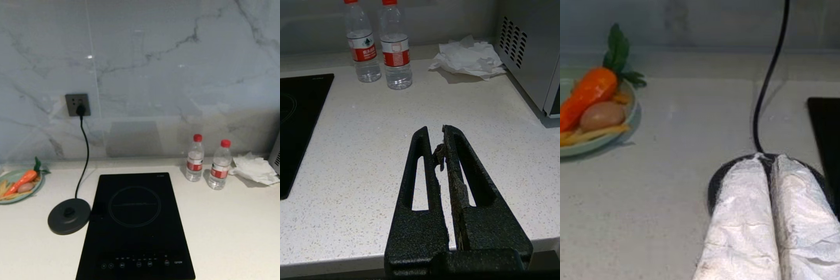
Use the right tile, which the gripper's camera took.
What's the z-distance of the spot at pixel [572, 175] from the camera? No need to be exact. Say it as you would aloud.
Six hundred nineteen millimetres
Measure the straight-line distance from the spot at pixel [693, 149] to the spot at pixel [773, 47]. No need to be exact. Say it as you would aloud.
Two hundred twenty-nine millimetres
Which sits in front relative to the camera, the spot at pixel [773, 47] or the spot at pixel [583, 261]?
The spot at pixel [583, 261]
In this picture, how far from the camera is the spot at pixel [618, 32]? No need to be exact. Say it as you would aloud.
Seven hundred thirty millimetres
